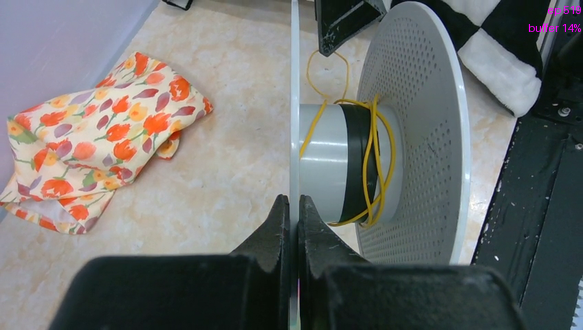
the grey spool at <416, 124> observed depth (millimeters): 145
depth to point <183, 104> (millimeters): 477
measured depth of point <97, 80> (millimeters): 592
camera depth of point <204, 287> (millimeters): 31
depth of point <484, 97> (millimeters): 457
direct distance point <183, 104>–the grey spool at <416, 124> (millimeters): 417
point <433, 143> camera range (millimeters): 129
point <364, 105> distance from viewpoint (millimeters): 184
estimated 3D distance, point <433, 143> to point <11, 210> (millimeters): 680
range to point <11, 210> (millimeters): 511
